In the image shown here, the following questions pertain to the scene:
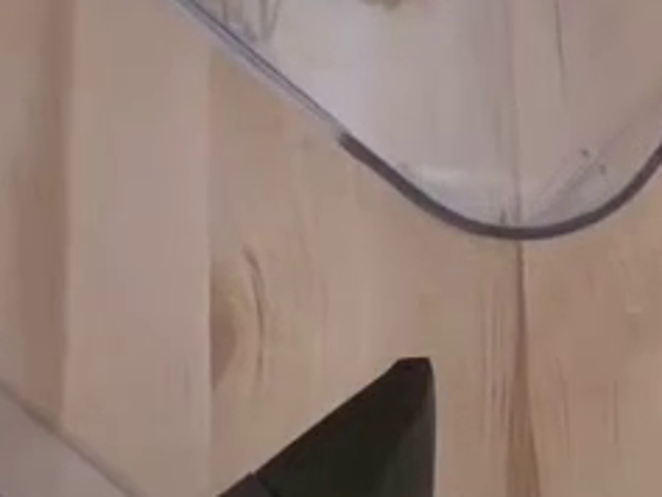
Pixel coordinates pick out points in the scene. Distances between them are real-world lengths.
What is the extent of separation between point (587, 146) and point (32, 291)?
170mm

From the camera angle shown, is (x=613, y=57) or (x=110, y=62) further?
(x=110, y=62)

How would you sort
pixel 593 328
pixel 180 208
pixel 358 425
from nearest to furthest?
pixel 358 425, pixel 593 328, pixel 180 208

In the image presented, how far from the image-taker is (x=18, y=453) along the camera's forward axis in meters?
0.281

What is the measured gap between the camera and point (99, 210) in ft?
0.936

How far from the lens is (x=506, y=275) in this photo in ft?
0.873

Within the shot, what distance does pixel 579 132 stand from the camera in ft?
0.876

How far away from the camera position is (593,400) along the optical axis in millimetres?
259

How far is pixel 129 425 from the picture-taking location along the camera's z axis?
277mm

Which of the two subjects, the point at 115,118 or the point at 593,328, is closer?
the point at 593,328

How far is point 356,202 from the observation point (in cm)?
27.5

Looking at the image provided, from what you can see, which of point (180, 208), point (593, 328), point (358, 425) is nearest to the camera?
point (358, 425)

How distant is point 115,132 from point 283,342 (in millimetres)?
81

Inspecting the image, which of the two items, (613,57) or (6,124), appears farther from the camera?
(6,124)

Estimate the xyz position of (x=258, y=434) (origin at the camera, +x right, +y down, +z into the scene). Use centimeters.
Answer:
(-1.9, 5.4, 27.2)

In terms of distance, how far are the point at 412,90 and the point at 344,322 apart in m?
0.073

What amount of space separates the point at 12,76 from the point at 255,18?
0.074 m

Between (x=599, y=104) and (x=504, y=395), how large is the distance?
0.092 meters

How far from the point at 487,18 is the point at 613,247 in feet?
0.263

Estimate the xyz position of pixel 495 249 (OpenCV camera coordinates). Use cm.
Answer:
(5.0, 0.0, 26.7)

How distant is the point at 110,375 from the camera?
0.918 ft

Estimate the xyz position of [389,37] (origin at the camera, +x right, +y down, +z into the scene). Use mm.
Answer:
(19, -64, 278)

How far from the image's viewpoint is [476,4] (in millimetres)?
275
